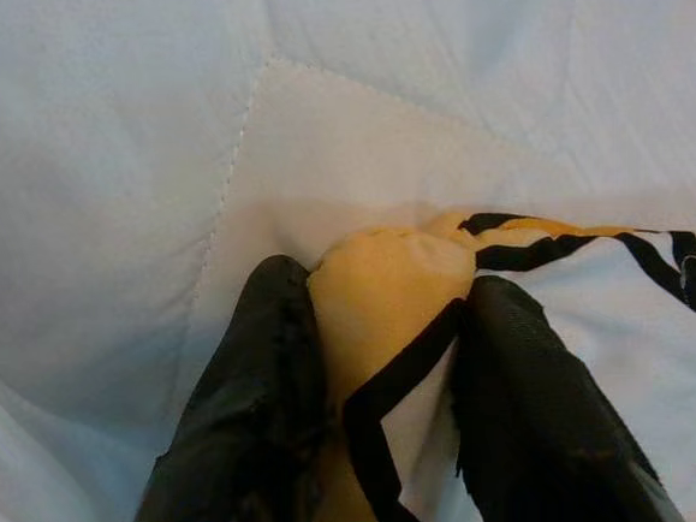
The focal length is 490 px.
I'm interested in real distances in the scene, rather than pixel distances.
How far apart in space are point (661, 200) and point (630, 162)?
1.2cm

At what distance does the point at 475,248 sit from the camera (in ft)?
0.348

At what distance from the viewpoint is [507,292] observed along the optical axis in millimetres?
84

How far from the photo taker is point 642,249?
0.379ft

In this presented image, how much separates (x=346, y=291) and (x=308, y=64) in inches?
1.77

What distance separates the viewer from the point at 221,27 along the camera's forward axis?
0.086 m

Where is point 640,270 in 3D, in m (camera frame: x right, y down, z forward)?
(0.068, 0.002, 0.115)

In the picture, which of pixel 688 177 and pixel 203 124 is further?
pixel 688 177

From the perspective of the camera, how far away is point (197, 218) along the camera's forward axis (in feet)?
0.296

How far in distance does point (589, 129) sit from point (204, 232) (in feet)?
0.310

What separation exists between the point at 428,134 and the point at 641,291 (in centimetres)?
6.3

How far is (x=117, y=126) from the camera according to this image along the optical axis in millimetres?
84

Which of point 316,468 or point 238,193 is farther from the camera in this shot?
point 238,193

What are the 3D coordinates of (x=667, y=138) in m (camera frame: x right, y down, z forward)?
(0.085, -0.032, 0.129)

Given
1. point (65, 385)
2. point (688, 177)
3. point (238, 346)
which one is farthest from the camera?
point (688, 177)

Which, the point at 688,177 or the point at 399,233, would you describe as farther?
the point at 688,177

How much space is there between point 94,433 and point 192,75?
0.230 ft

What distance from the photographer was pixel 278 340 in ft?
0.222

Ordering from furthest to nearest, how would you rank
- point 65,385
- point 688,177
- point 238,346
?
point 688,177, point 65,385, point 238,346

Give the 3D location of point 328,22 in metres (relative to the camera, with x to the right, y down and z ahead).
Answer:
(-0.004, -0.046, 0.092)

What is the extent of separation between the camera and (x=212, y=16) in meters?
0.085

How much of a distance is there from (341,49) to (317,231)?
0.118 feet

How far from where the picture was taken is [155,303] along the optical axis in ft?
0.297
